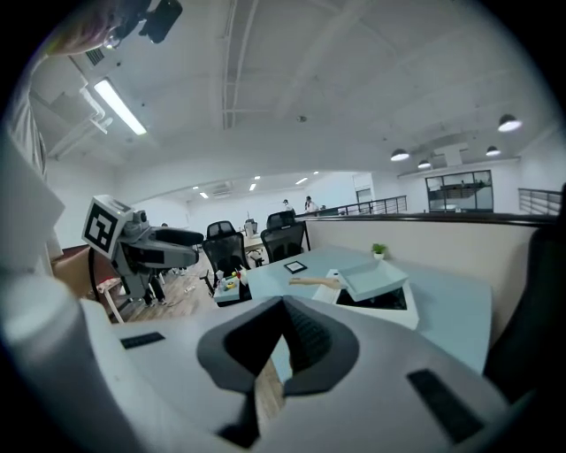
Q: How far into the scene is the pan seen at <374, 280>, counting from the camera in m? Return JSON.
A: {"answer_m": 0.39}
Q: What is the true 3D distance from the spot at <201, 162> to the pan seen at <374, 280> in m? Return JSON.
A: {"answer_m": 3.32}
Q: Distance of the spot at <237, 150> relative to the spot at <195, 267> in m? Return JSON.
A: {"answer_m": 3.54}
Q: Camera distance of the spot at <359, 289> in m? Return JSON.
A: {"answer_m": 0.37}
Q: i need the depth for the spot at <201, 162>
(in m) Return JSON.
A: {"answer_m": 2.41}
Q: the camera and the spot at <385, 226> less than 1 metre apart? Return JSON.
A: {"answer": true}
